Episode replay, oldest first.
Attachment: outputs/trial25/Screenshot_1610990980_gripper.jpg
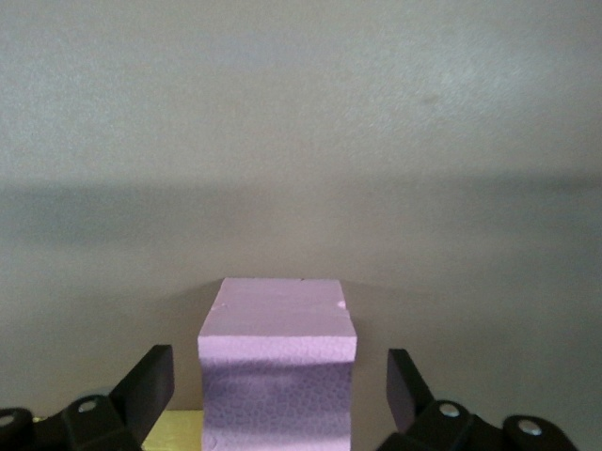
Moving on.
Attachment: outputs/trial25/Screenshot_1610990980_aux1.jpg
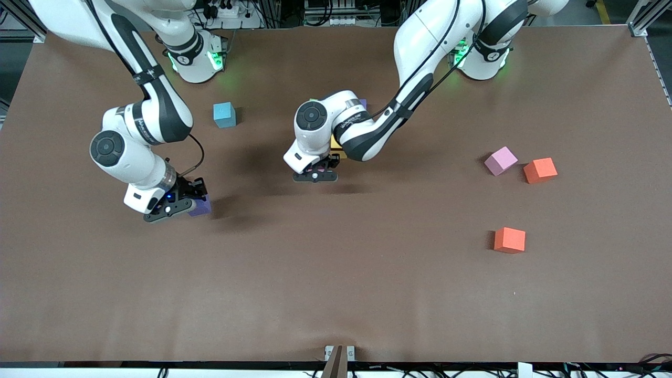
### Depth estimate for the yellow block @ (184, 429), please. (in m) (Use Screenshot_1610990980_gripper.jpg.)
About 0.191 m.

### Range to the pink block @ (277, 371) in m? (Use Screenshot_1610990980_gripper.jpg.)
About 0.130 m.

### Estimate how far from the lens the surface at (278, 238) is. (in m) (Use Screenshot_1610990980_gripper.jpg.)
About 0.185 m.

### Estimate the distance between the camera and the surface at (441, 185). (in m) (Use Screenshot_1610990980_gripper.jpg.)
About 0.182 m.

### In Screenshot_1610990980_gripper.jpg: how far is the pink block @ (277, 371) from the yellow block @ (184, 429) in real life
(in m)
About 0.098 m.

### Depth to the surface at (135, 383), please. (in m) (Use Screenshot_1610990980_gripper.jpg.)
About 0.119 m.

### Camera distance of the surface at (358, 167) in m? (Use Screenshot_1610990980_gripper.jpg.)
About 0.179 m.

